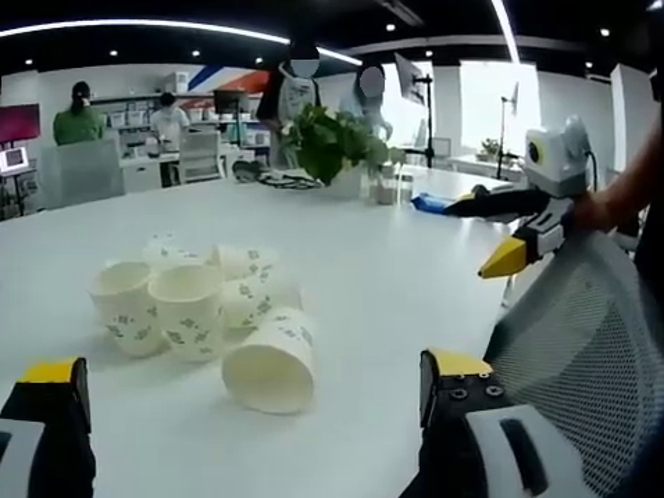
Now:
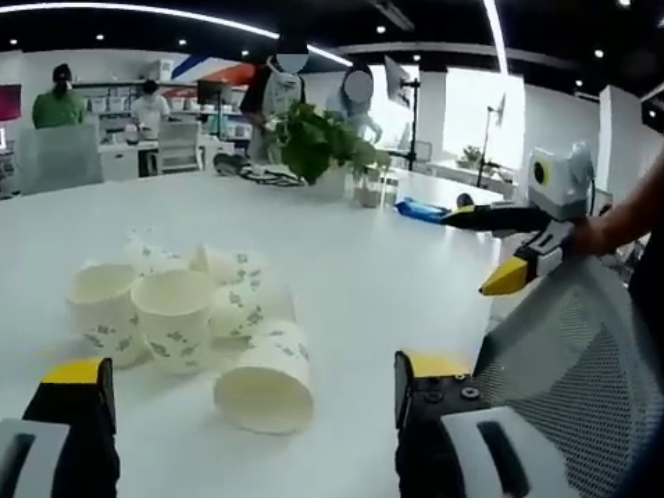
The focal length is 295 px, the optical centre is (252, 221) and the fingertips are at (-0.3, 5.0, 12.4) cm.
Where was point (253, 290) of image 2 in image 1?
[262, 282]
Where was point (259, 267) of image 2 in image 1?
[270, 262]
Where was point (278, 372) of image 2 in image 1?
[277, 350]
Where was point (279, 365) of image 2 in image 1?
[278, 344]
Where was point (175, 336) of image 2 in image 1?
[188, 323]
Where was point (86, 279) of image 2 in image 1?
[107, 276]
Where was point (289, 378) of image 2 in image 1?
[289, 356]
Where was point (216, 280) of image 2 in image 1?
[227, 274]
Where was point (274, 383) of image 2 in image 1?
[276, 363]
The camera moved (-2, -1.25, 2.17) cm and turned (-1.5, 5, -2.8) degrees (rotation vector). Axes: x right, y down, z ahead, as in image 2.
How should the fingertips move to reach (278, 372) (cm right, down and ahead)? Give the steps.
In image 1: (277, 350)
Lens distortion: large, but it mostly cancels out here
Without the rotation = (277, 350) rotated by (1.5, -5, 2.8) degrees = (245, 341)
Shift in x = 245 − 278 = -33 px
Pixels from centre = 245 − 252 = -7 px
Depth = (focal length × move right − pixels from centre × move ahead) / shift = (295 × (-2) − (-7) × 2.17) / (-33) = (-590 − (-15.19)) / (-33) = -574.81 / (-33) = 17.4 cm
Right of the camera ≈ 1.7 cm
Down from the camera ≈ 9.9 cm
From the fingertips = (right, down, depth) − fingertips = (1.7, 9.9, 17.4) − (-0.3, 5.0, 12.4) = (2.0, 4.9, 5.0) cm
Between the fingers? no
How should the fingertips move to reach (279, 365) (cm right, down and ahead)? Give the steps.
In image 1: (278, 344)
Lens distortion: large, but it mostly cancels out here
Without the rotation = (278, 344) rotated by (1.5, -5, 2.8) degrees = (246, 335)
Shift in x = 246 − 279 = -33 px
Pixels from centre = 246 − 252 = -6 px
Depth = (focal length × move right − pixels from centre × move ahead) / shift = (295 × (-2) − (-6) × 2.17) / (-33) = (-590 − (-13.02)) / (-33) = -576.98 / (-33) = 17.5 cm
Right of the camera ≈ 1.7 cm
Down from the camera ≈ 9.4 cm
From the fingertips = (right, down, depth) − fingertips = (1.7, 9.4, 17.5) − (-0.3, 5.0, 12.4) = (2.0, 4.4, 5.1) cm
Between the fingers? no
